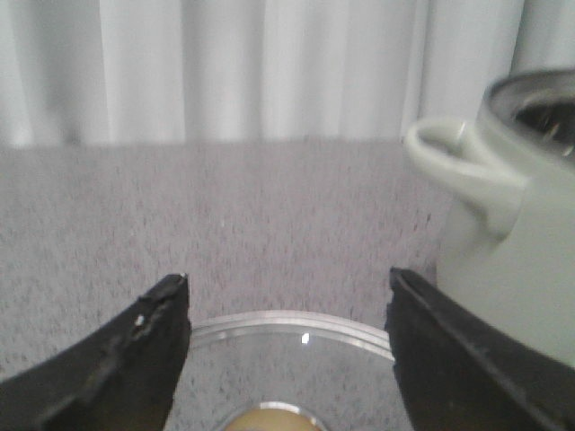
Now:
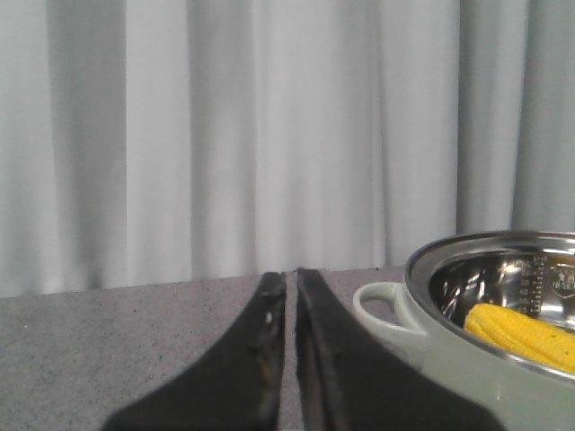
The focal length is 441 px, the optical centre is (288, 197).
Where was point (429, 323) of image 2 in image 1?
[531, 166]
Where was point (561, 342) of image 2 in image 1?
out of view
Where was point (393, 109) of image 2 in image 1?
out of view
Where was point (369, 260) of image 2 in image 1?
[396, 130]
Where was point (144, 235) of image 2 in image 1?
[125, 83]
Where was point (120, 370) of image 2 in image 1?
[96, 232]
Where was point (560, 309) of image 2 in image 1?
out of view
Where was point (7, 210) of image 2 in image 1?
out of view
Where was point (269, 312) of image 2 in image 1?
on the gripper
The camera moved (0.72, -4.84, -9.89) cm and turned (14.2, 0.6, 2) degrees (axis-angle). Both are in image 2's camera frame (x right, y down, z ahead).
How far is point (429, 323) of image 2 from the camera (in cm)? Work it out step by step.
Match in image 1: (531, 166)
Lens distortion: small
With the camera's turn undone = (531, 166) rotated by (-14.2, -0.6, -2) degrees = (528, 267)
Shift in x = 528 − 429 = 99 px
Pixels from centre = 528 − 288 = 240 px
Depth = (focal length × move right − pixels from centre × move ahead) ÷ shift = (441 × 0.72 − 240 × (-9.89)) ÷ 99 = (317.52 − (-2373.6)) ÷ 99 = 2691.12 ÷ 99 = 27.2 cm
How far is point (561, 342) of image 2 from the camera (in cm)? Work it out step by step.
Match in image 1: out of view, so can't triangulate
Depth ≈ 32.0 cm
